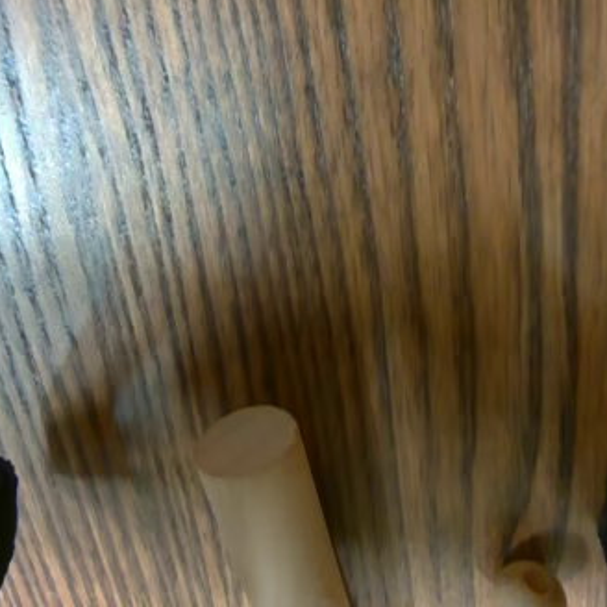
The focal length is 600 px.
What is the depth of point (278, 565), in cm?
8.8
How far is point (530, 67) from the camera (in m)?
0.07
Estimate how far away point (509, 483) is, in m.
0.10
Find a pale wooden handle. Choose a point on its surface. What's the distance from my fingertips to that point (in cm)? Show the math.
Where the fingertips would meet: pixel (307, 489), depth ≈ 9.5 cm
Pale wooden handle: pixel (250, 456), depth ≈ 8.3 cm
Forward = object depth − fingertip depth = 8.3 − 9.5 = -1.2 cm
Right of the fingertips ≈ -0.8 cm
Down from the fingertips ≈ -0.9 cm
Straight-line distance = √(forward² + right² + down²) = √((-1.2)² + (-0.8)² + (-0.9)²) = 1.7 cm
